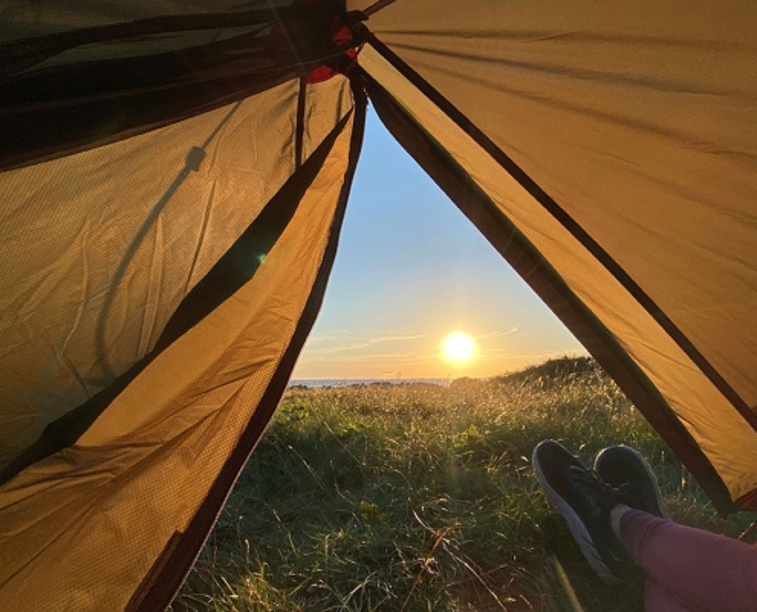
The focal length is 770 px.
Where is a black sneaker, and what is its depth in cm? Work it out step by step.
Location: (583, 508)
Edges: (545, 441), (623, 577)
Size in the image = sqrt((623 - 545)^2 + (577 - 441)^2) = 157 px
True size: about 25.8 cm
Depth = focal length * true size / size in the image = 770 * 25.8 / 157 = 126.5 cm
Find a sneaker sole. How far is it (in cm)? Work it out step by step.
Location: (575, 527)
Edges: (531, 458), (612, 583)
Size in the image = sqrt((612 - 531)^2 + (583 - 458)^2) = 149 px
True size: about 23.8 cm
Depth = focal length * true size / size in the image = 770 * 23.8 / 149 = 123.0 cm
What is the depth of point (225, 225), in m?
1.00
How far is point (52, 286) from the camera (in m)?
0.89
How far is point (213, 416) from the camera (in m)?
1.03
